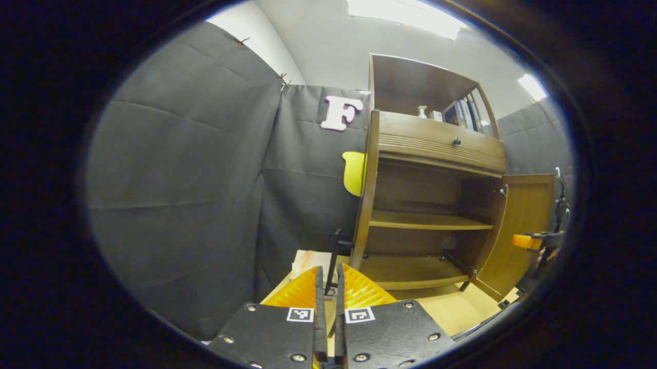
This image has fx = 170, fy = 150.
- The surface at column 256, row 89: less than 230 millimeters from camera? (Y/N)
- N
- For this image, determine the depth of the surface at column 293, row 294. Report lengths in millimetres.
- Measured from the camera, the surface at column 293, row 294 is 79 millimeters away.
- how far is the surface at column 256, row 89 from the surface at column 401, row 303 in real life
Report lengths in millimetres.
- The estimated distance from the surface at column 256, row 89 to the surface at column 401, row 303 is 536 millimeters.
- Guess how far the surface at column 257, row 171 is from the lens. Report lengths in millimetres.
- The surface at column 257, row 171 is at a depth of 394 millimeters.
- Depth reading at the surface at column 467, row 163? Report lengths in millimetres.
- The distance between the lens and the surface at column 467, row 163 is 141 millimeters.
